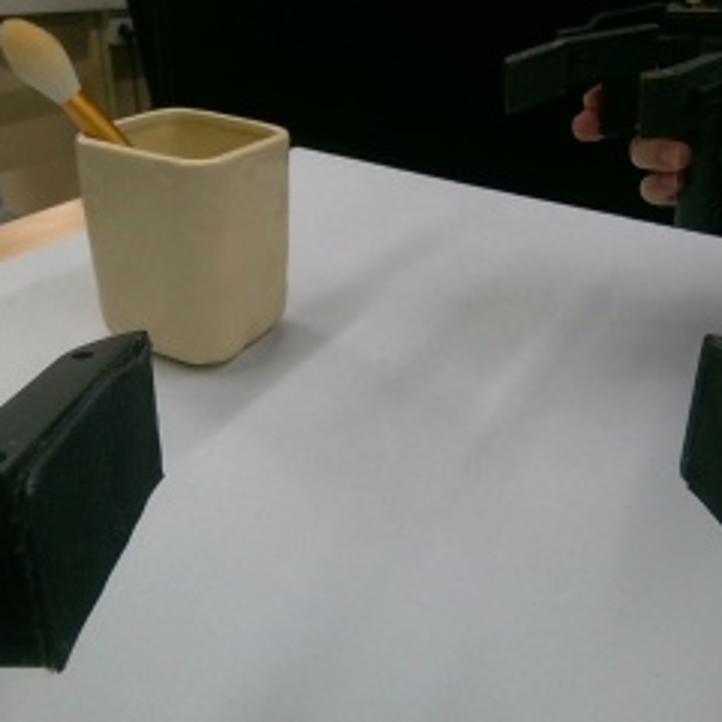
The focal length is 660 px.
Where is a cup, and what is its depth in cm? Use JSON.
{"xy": [185, 194], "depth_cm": 28.7}
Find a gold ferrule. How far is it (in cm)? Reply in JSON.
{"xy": [91, 121], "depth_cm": 30.3}
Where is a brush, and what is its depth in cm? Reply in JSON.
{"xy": [34, 52], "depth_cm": 28.0}
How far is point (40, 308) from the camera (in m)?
0.388
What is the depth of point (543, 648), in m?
0.221
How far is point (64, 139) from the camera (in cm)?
200.3
